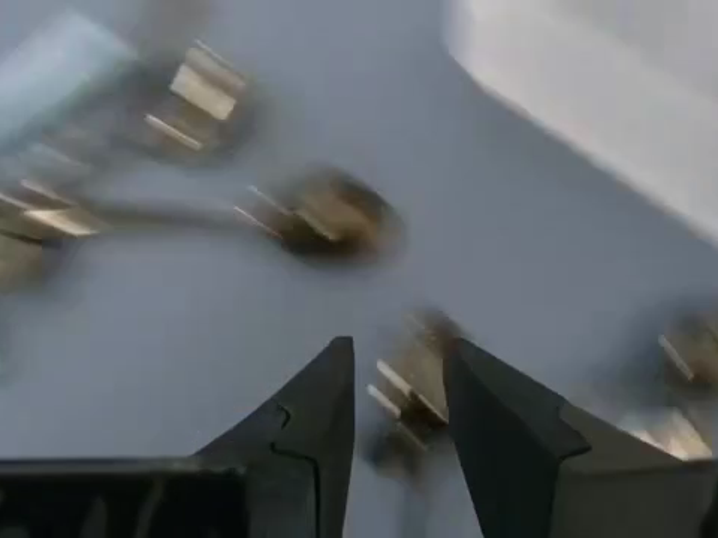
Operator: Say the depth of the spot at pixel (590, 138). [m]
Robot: Measured from the camera, the spot at pixel (590, 138) is 0.212 m away.
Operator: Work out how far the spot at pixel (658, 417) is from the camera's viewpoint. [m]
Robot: Along the camera's viewing axis, the spot at pixel (658, 417) is 0.195 m out.
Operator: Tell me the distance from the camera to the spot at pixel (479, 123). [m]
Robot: The spot at pixel (479, 123) is at a depth of 0.215 m.
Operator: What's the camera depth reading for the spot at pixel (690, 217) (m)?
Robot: The camera is separated from the spot at pixel (690, 217) by 0.205 m.
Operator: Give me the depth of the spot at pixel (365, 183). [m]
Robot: By my estimate, the spot at pixel (365, 183) is 0.213 m from the camera.
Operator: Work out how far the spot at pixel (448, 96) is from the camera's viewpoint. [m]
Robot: The depth of the spot at pixel (448, 96) is 0.217 m.
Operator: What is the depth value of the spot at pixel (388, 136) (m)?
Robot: The camera depth at the spot at pixel (388, 136) is 0.216 m.
